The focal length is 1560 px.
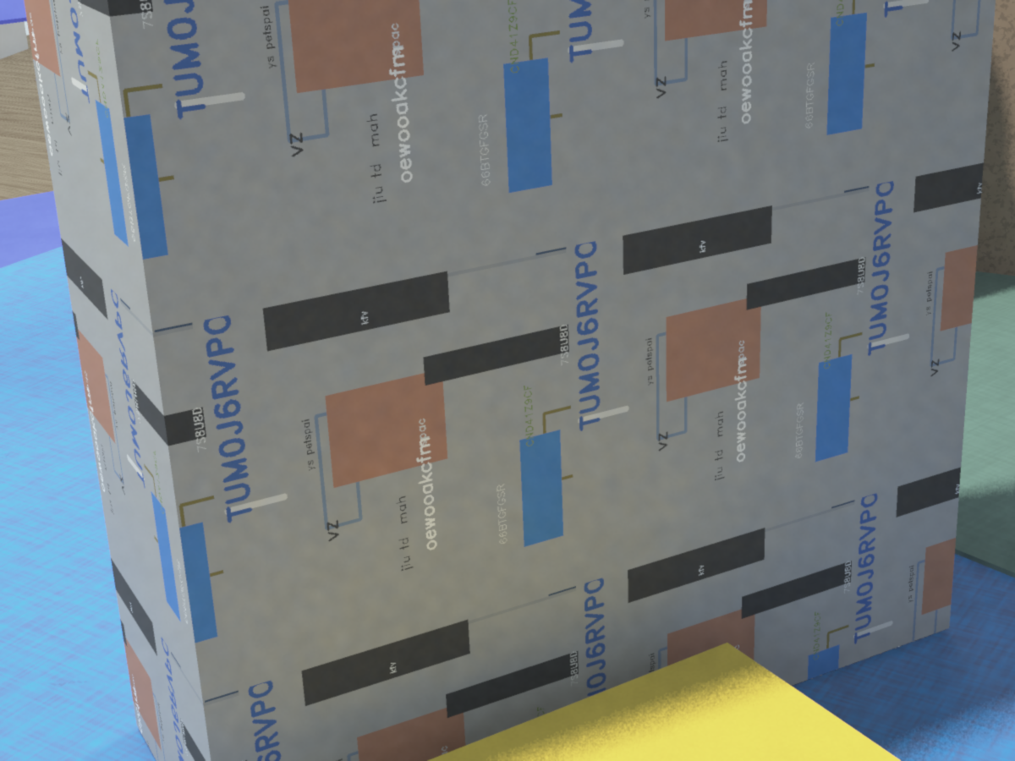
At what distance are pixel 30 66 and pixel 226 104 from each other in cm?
524.6

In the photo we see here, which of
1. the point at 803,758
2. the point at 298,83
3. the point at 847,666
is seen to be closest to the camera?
the point at 298,83

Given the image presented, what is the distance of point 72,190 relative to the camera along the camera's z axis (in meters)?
0.271

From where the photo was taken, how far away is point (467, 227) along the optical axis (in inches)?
10.25

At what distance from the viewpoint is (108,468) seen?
0.971ft

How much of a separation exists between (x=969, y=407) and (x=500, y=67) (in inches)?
10.20

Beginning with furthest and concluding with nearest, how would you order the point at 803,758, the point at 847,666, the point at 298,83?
the point at 847,666, the point at 803,758, the point at 298,83

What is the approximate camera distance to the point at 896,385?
320 mm

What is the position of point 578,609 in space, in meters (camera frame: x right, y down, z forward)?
(0.014, 0.044, 0.298)

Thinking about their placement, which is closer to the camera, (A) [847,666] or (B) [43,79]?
(B) [43,79]

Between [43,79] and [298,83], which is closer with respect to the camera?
[298,83]

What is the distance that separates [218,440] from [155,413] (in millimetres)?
11

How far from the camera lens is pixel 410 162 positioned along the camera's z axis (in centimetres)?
25.2

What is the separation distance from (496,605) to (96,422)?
0.276 ft

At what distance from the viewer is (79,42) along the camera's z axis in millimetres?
242

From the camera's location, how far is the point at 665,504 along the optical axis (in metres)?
0.300

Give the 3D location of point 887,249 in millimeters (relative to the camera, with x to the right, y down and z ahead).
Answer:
(75, -26, 307)

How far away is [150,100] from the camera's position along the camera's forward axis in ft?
0.750

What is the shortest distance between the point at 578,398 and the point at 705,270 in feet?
0.110

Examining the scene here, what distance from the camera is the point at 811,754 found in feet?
0.877

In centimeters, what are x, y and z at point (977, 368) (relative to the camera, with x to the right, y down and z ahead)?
(14.9, -0.4, 49.3)

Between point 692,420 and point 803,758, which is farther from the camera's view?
point 692,420

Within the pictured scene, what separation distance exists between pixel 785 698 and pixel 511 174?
10.7 centimetres
